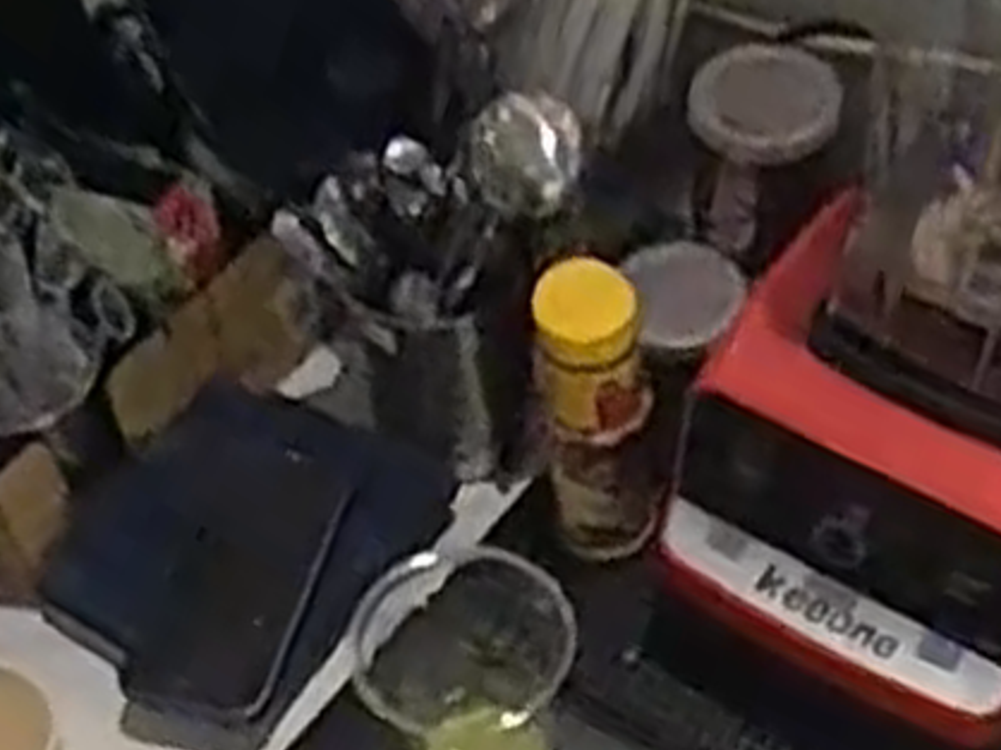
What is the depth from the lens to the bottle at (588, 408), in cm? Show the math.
Edges: (575, 256), (618, 560)
True span across the line of sight ~ 14.1 cm
Apparent span = sqrt((618 - 575)**2 + (560 - 256)**2) = 307 px
Focal length ~ 1840 px
Depth = focal length * true span / apparent span = 1840 * 14.1 / 307 = 84.5 cm
